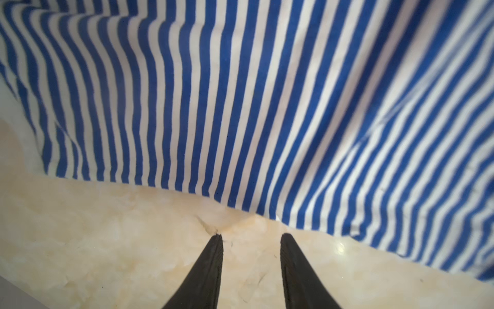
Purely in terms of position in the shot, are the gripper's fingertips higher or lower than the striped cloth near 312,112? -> Lower.
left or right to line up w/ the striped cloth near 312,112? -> Right.
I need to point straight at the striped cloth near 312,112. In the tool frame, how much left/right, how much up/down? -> Right by 3 centimeters, up by 6 centimeters.
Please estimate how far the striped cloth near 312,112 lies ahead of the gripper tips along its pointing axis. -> 3 centimeters.
